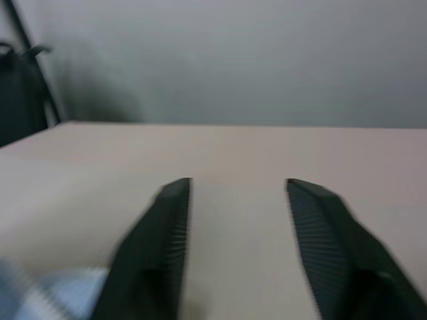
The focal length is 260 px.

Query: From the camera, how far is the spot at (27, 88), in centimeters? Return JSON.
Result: {"estimate_cm": 76.4}
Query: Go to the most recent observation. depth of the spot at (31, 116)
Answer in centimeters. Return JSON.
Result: {"estimate_cm": 77.0}
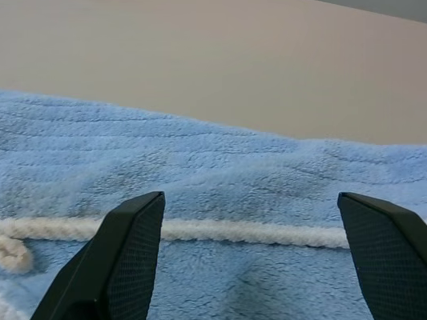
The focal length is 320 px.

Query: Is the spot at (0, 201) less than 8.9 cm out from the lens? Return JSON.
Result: {"estimate": false}
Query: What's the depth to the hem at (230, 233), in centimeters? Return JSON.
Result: {"estimate_cm": 14.2}
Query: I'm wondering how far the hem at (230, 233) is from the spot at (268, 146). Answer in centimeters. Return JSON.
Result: {"estimate_cm": 6.9}
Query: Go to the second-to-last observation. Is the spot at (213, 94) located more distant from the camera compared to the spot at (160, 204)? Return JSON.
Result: {"estimate": true}
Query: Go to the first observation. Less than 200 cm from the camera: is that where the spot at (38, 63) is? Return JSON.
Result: {"estimate": true}
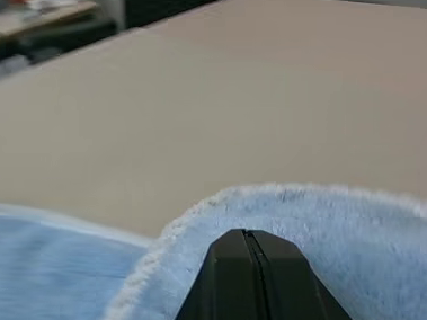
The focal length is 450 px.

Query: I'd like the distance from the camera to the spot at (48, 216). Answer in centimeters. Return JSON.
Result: {"estimate_cm": 26.8}
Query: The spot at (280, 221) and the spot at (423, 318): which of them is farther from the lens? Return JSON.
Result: {"estimate": "spot at (280, 221)"}
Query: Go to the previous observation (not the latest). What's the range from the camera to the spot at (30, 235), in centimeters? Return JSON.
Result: {"estimate_cm": 13.7}
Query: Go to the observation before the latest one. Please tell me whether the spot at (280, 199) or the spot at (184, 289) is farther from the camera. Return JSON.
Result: {"estimate": "spot at (280, 199)"}
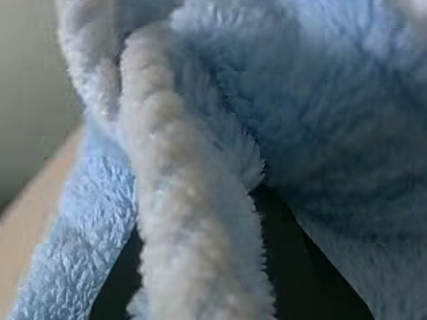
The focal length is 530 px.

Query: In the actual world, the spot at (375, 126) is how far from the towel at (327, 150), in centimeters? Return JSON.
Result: {"estimate_cm": 0.7}
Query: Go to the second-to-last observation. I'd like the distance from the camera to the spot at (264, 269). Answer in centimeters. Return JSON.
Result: {"estimate_cm": 7.4}
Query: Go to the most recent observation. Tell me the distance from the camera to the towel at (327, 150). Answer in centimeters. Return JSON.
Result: {"estimate_cm": 8.1}
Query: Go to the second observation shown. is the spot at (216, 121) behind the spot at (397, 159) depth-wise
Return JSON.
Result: {"estimate": true}
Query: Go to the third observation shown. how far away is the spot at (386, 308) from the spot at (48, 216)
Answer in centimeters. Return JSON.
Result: {"estimate_cm": 22.5}
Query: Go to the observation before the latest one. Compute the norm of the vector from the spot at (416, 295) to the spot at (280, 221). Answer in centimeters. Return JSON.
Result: {"estimate_cm": 3.3}
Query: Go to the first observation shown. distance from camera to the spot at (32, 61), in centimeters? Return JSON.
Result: {"estimate_cm": 78.5}
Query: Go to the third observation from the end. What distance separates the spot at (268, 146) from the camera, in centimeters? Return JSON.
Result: {"estimate_cm": 19.2}
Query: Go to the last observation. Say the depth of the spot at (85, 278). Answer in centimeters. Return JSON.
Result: {"estimate_cm": 9.6}
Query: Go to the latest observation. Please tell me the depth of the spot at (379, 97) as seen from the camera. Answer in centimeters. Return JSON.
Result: {"estimate_cm": 7.7}
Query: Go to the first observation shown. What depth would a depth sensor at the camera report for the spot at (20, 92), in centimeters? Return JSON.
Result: {"estimate_cm": 77.8}
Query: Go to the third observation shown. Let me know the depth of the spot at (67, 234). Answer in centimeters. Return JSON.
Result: {"estimate_cm": 25.1}
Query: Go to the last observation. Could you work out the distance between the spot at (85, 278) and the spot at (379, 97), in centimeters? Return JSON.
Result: {"estimate_cm": 5.8}
